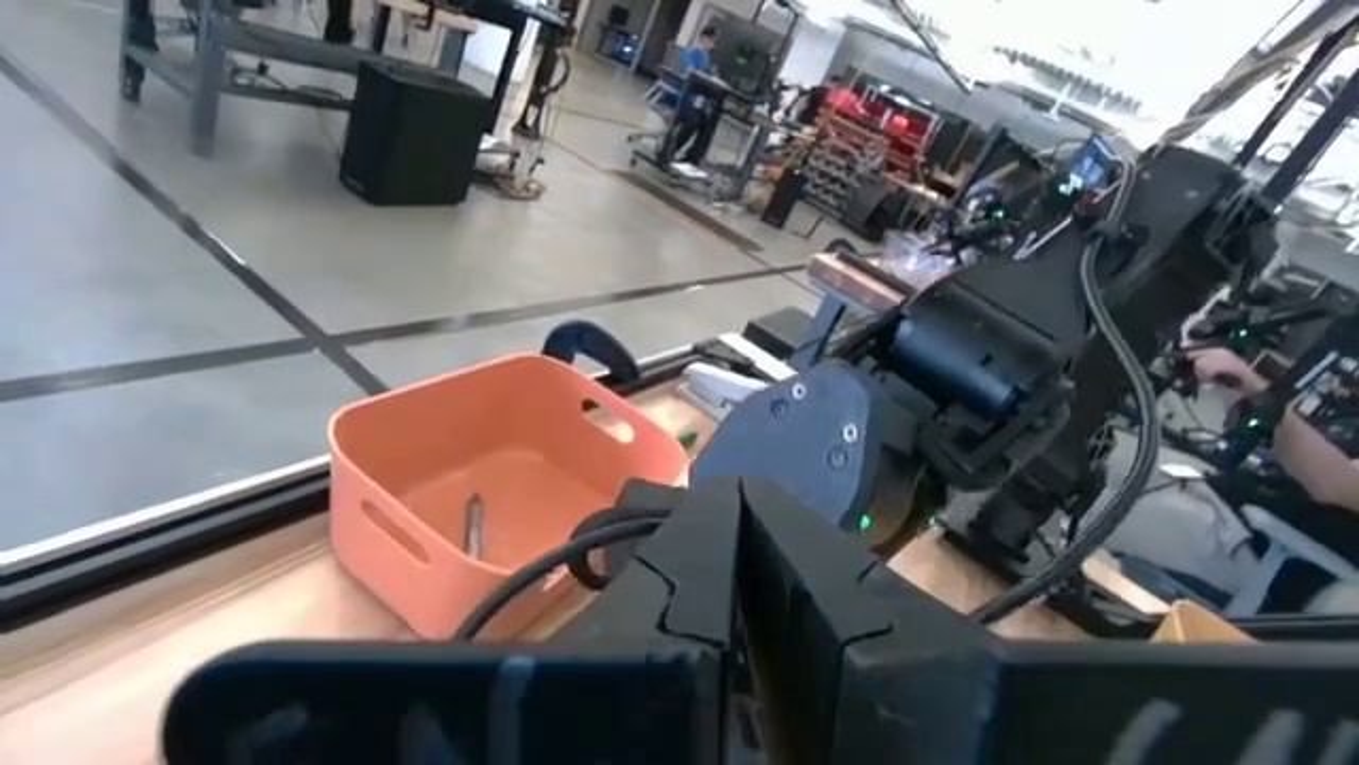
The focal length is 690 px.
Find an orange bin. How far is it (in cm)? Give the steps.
Pixel: (500, 500)
Opposite edges: (340, 561), (596, 383)
Size in the image = √((596 − 340)² + (561 − 383)²) = 312 px
Real size ≈ 20.7 cm
Distance from the camera = focal length × real size / size in the image = 690 × 20.7 / 312 = 45.8 cm
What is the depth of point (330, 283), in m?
2.445
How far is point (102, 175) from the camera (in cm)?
246.7
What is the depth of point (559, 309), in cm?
304.2
